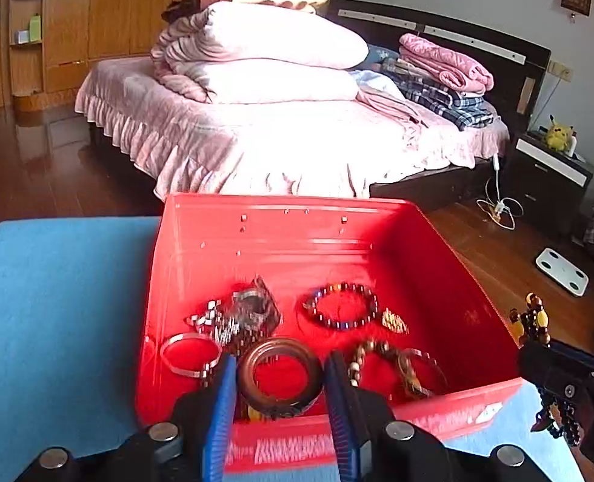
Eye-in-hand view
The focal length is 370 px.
[request] Can you tell how far pixel (214,111) is from the camera? Reply in plain English.
[reply] Pixel (214,111) sits 95.5 centimetres from the camera.
[request] Need depth of the pink bed near (280,126) from the camera. Reply in plain English.
[reply] The distance between the camera and the pink bed near (280,126) comes out to 96.8 centimetres.
[request] Hey, which is nearer the camera, the beads near (532,320) or pixel (317,66)? Reply in plain English.
[reply] Comparing the beads near (532,320) and pixel (317,66), the smaller distance from the camera belongs to the beads near (532,320).
